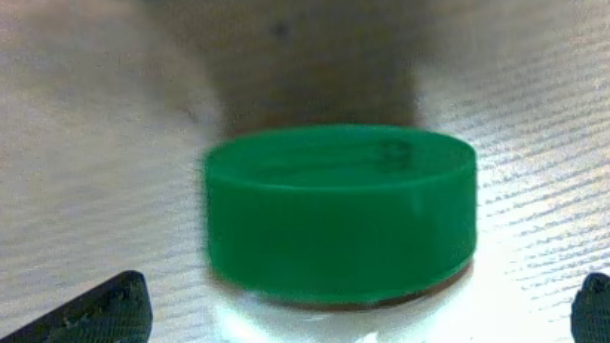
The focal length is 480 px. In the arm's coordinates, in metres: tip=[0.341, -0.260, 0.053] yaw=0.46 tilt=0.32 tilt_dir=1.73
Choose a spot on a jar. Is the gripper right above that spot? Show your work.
Jar: at (343, 201)
Going straight down, the gripper lands at: (353, 300)
Gap right in the picture: about -0.003 m
Gap up in the picture: about 0.021 m
Picture right, in the arm's axes = (cos(yaw), sin(yaw)) = (cos(0.46), sin(0.46)) = (0.896, 0.444)
Picture up, in the arm's axes = (-sin(yaw), cos(yaw)) = (-0.444, 0.896)
Move = gap right * picture right + gap up * picture up = -0.003 * (0.896, 0.444) + 0.021 * (-0.444, 0.896) = (-0.012, 0.017) m
Target = tip + move = (0.341, -0.260) + (-0.012, 0.017) = (0.329, -0.243) m
Length of the move = sqrt((-0.012)^2 + 0.017^2) = 0.021 m
Lined up (within 0.02 m)? 0.021 >= 0.02, so no
